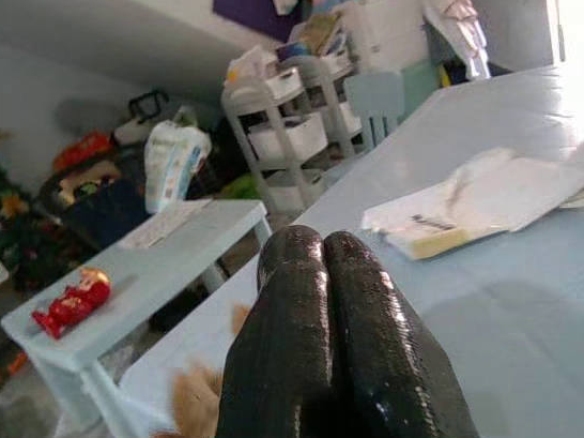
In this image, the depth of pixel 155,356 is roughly thirteen inches.
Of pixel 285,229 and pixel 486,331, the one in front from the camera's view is pixel 285,229.
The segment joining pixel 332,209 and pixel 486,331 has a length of ten inches.
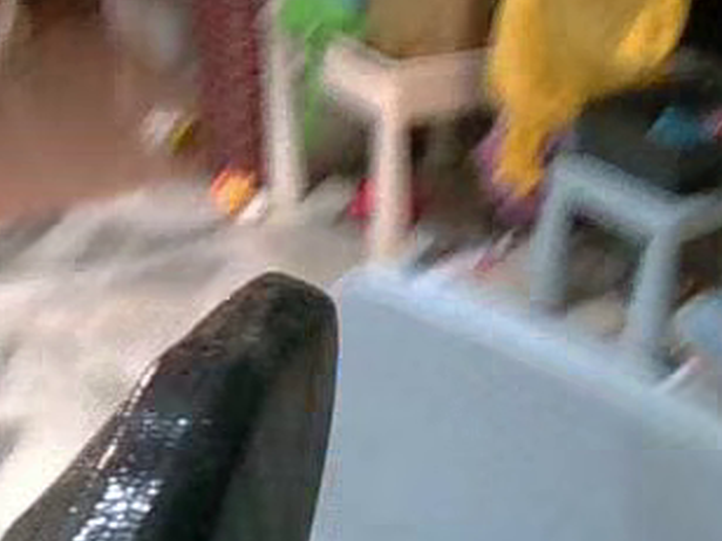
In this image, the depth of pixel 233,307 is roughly four inches.
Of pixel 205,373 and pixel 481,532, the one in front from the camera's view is pixel 205,373.
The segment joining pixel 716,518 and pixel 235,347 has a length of twelve inches.
